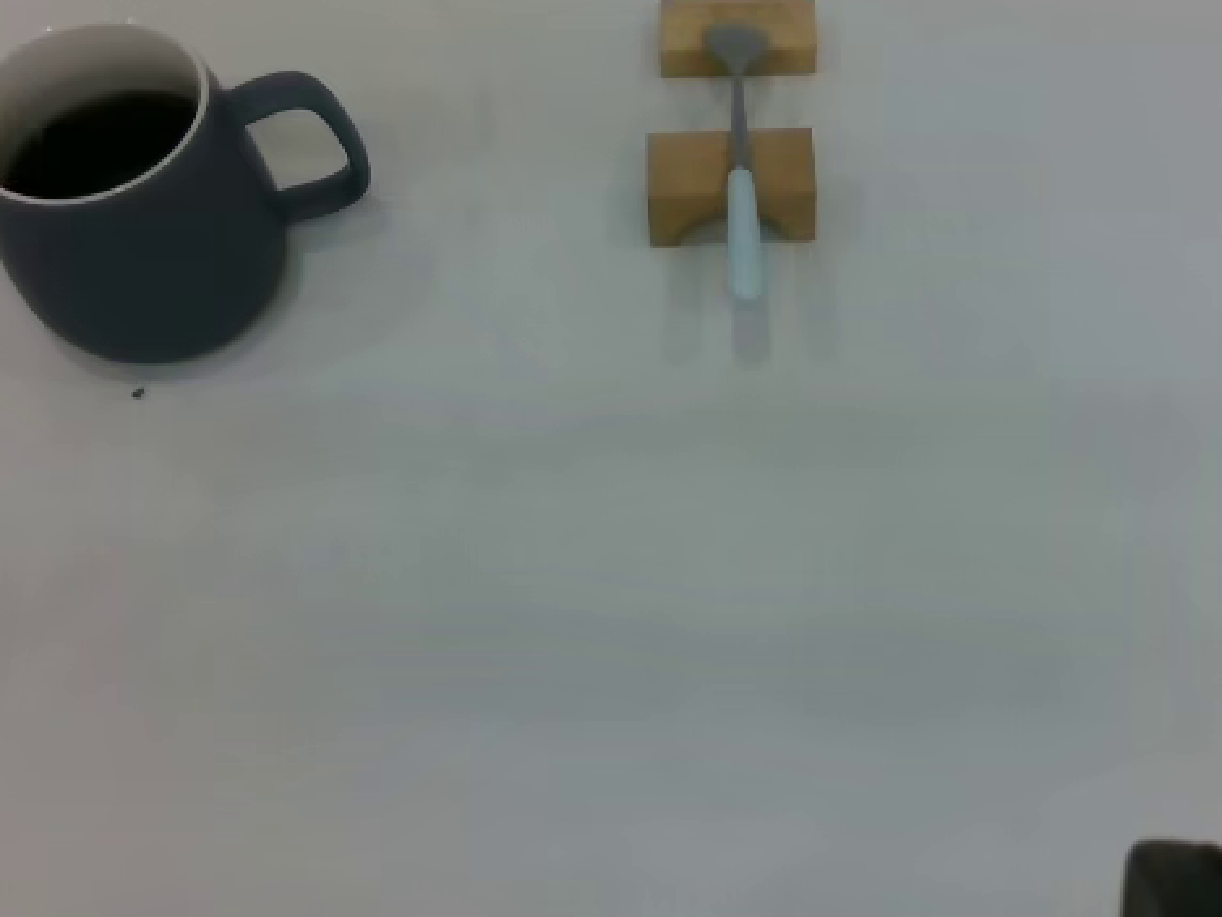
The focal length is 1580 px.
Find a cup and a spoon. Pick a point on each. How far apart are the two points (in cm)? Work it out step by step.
Cup: at (129, 202), depth ≈ 49.8 cm
Spoon: at (742, 218), depth ≈ 55.1 cm
Difference across the image ≈ 19.2 cm
Depth difference = 55.1 - 49.8 = 5.3 cm
Distance = sqrt(difference across the image^2 + depth difference^2) = sqrt(19.2^2 + 5.3^2) = 19.9 cm
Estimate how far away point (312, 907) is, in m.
0.470
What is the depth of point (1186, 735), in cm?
49.3
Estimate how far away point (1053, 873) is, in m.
0.472
